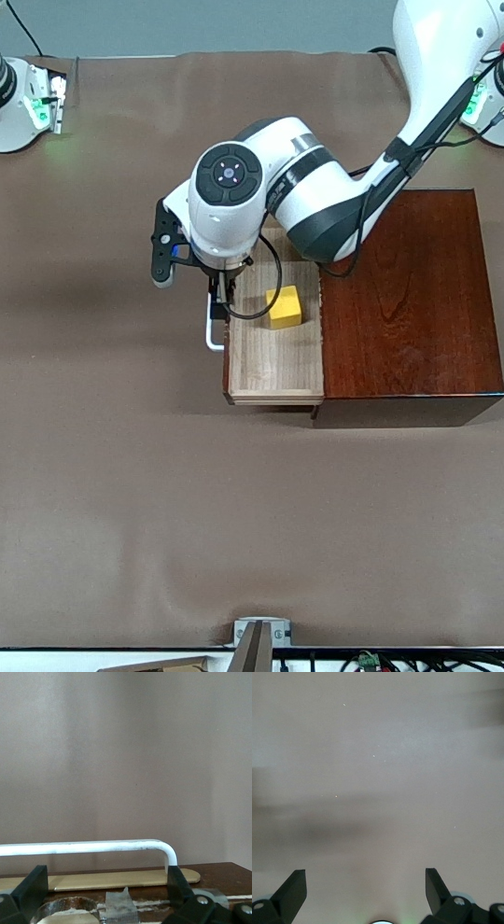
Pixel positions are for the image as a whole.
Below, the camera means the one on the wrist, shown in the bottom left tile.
gripper to the drawer handle at (x=71, y=850): go left or go right?
A. left
B. right
A

What's the distance to the drawer handle at (x=71, y=850) from the camera position?
A. 2.0 in
B. 3.0 in
C. 6.5 in
D. 4.4 in
C

wrist cam: the drawer handle at (x=71, y=850) above or below the jaws' center line, how far
A. up by 0.8 in
B. down by 0.8 in
A

